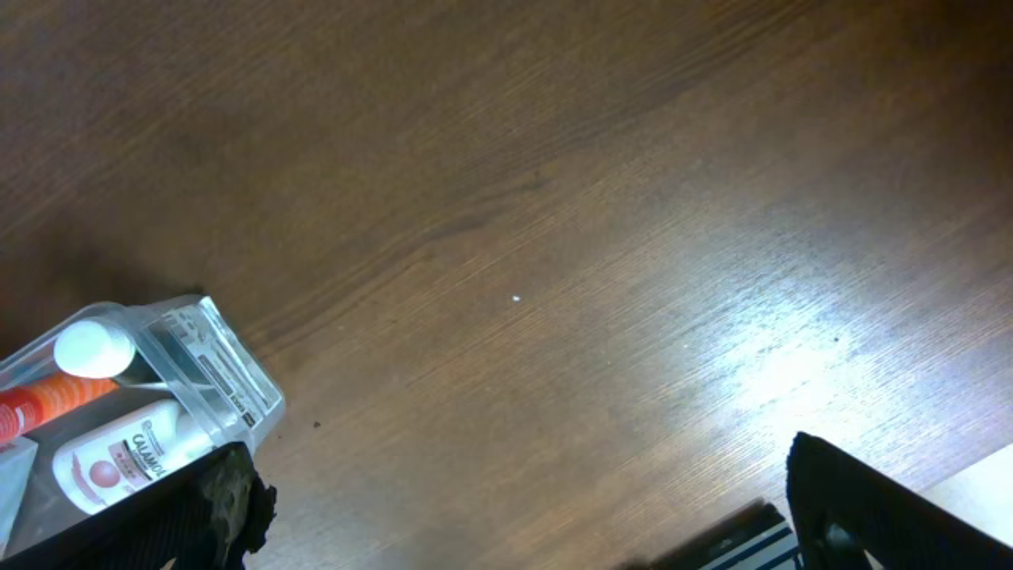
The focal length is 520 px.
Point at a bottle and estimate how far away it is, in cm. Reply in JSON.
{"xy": [37, 402], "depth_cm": 30.2}
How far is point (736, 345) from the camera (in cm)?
39.1
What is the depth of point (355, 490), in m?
0.407
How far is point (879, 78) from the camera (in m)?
0.357
